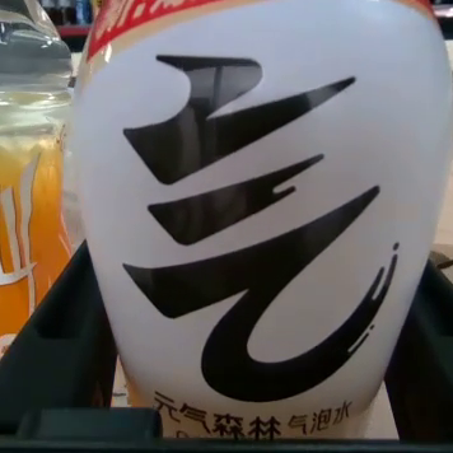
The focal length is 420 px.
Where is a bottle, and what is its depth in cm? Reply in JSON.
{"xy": [260, 135], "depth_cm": 5.7}
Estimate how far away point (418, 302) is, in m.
0.088
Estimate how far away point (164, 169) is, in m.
0.061
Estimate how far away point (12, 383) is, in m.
0.070
